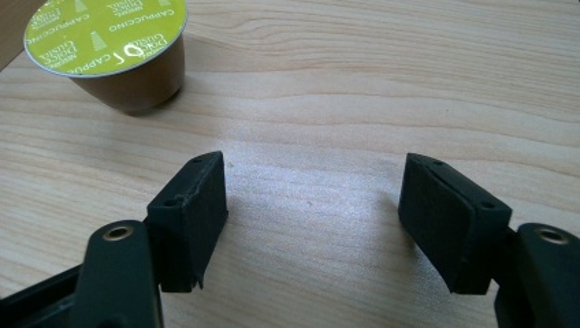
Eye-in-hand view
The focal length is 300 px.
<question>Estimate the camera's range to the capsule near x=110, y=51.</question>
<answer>0.093 meters</answer>
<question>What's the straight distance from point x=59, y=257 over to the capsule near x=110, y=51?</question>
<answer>0.070 meters</answer>
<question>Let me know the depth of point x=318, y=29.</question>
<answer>0.155 meters</answer>
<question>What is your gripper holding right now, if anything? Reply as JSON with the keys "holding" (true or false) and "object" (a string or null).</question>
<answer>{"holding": false, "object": null}</answer>
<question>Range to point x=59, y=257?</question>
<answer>0.098 meters</answer>
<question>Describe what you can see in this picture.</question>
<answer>Two black gripper fingers are spread apart over a light wood-grain surface, with a brown capsule with a green lid near the top left corner.</answer>
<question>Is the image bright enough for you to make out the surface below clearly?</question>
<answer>Yes, the lighting is bright enough to see the surface's wood grain clearly.</answer>
